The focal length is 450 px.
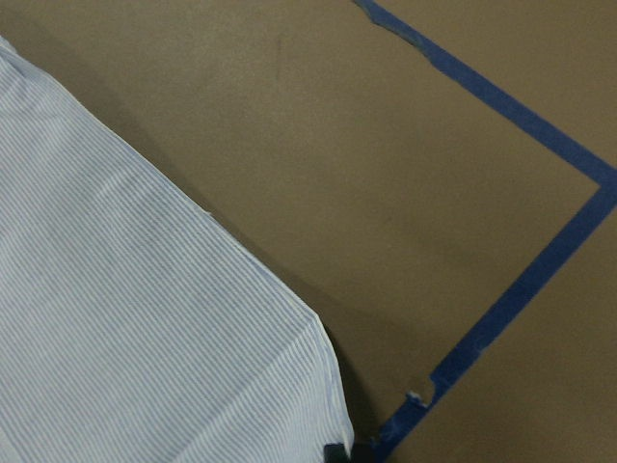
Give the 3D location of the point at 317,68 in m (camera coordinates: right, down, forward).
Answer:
(0.004, -0.086, 0.236)

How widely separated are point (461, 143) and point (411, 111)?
0.029m

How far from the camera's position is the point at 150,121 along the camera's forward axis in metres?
0.253

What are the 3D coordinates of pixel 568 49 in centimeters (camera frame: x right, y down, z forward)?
(12.2, -8.5, 21.0)

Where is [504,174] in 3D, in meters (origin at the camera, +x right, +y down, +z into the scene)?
(0.090, -0.026, 0.205)

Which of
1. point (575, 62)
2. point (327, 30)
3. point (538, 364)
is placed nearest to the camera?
point (538, 364)

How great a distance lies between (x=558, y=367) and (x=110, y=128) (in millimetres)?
258

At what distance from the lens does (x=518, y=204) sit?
201mm

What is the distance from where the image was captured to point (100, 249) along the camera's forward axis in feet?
0.796

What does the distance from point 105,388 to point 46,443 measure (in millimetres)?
41

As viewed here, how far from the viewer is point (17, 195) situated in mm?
258

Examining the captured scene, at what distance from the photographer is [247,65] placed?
246 mm

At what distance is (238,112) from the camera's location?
241 mm

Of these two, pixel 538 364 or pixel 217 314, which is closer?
pixel 538 364

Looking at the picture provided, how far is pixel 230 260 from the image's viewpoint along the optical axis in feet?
0.738

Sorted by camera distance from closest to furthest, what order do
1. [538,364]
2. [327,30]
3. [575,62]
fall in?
[538,364] < [575,62] < [327,30]

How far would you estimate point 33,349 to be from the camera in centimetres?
23.9

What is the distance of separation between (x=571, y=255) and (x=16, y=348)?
281 mm

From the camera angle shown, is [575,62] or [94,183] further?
[94,183]

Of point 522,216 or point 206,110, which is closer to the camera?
point 522,216

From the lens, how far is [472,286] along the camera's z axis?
0.199 m

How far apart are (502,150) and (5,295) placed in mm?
272

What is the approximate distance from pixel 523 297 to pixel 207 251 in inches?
5.92
